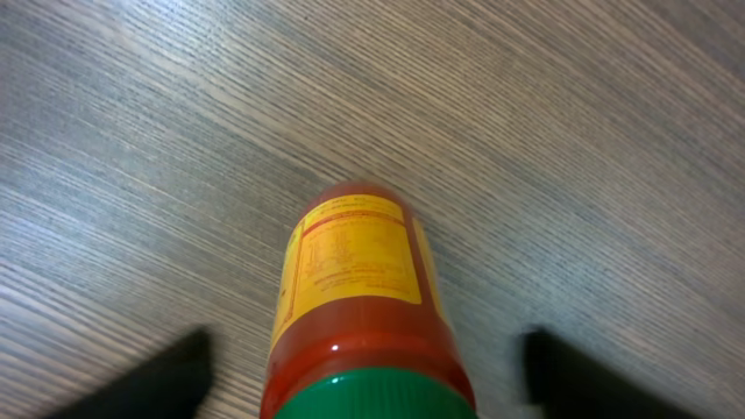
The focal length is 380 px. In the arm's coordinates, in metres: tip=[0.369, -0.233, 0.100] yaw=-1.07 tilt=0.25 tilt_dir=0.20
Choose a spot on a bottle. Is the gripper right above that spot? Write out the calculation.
Bottle: pixel (366, 360)
Where the gripper would land: (369, 343)
Error right in the image ~ -0.002 m
Error up in the image ~ 0.001 m
Image right, in the arm's axes = (cos(yaw), sin(yaw)) = (cos(-1.07), sin(-1.07)) = (0.480, -0.877)
Image up, in the arm's axes = (-sin(yaw), cos(yaw)) = (0.877, 0.480)
Move = error right * image right + error up * image up = -0.002 * (0.480, -0.877) + 0.001 * (0.877, 0.480) = (0.000, 0.002) m
New position = tip + move = (0.369, -0.233) + (0.000, 0.002) = (0.369, -0.231) m
Distance to move = sqrt(0.000**2 + 0.002**2) = 0.002 m
Lined up (within 0.02 m)? 0.002 < 0.02, so yes
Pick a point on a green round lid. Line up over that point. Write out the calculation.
Green round lid: pixel (363, 393)
Where the gripper would land: (369, 343)
Error right in the image ~ -0.002 m
Error up in the image ~ -0.002 m
Image right, in the arm's axes = (cos(yaw), sin(yaw)) = (cos(-1.07), sin(-1.07)) = (0.480, -0.877)
Image up, in the arm's axes = (-sin(yaw), cos(yaw)) = (0.877, 0.480)
Move = error right * image right + error up * image up = -0.002 * (0.480, -0.877) + (-0.002) * (0.877, 0.480) = (-0.003, 0.001) m
New position = tip + move = (0.369, -0.233) + (-0.003, 0.001) = (0.366, -0.232) m
Distance to move = sqrt((-0.003)**2 + 0.001**2) = 0.003 m
Lined up before the move (within 0.02 m)? 0.003 < 0.02, so yes
